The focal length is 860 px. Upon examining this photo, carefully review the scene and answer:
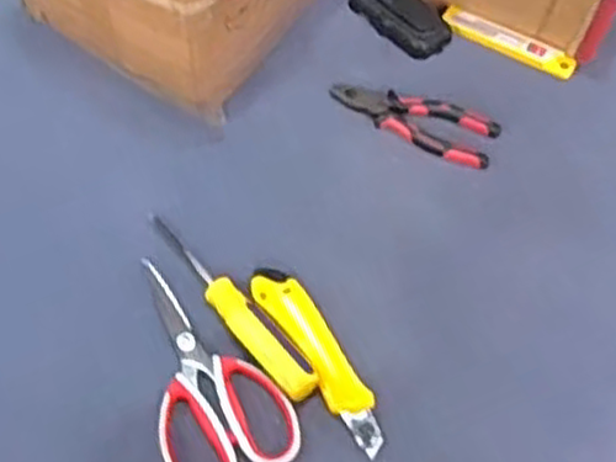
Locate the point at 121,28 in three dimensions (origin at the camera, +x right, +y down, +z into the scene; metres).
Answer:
(-0.166, -0.179, 0.742)

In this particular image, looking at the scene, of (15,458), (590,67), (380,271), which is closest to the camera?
(15,458)

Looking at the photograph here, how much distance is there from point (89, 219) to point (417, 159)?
0.299 meters

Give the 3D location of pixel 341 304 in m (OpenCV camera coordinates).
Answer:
(0.027, 0.060, 0.728)

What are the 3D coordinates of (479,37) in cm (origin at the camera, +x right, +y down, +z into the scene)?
(17.1, -19.3, 85.5)

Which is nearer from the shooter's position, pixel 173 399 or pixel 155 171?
pixel 173 399

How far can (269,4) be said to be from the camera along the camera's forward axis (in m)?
0.776

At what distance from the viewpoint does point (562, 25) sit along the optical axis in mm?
836

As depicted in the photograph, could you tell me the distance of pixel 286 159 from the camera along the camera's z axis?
2.594 ft

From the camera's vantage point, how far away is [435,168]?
78.2 cm

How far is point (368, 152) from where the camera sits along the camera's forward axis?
0.792 metres

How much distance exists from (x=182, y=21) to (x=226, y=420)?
316 mm

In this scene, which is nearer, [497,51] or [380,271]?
[380,271]

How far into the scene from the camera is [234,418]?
2.204 ft

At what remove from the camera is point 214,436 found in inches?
26.13

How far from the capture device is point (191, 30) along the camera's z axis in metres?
0.698

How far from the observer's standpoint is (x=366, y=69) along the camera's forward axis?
83.1 centimetres

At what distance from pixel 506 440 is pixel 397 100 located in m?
0.315

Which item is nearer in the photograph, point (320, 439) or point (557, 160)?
point (320, 439)

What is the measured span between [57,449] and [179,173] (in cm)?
25.7

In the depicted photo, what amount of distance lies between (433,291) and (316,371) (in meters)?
0.121

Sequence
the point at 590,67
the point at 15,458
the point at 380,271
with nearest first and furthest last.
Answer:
the point at 15,458, the point at 380,271, the point at 590,67

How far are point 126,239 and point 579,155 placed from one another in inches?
16.44
